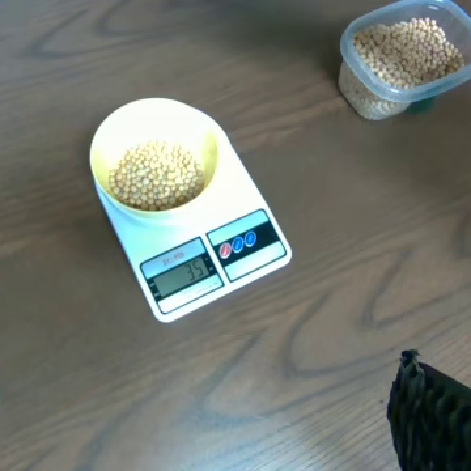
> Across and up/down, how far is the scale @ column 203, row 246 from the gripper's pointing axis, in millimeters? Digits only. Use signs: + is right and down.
(7, 124)
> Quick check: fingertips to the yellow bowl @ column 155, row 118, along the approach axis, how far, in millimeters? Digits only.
353
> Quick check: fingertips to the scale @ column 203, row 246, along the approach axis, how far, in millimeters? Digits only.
305
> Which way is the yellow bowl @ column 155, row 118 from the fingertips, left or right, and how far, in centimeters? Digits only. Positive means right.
-4.1
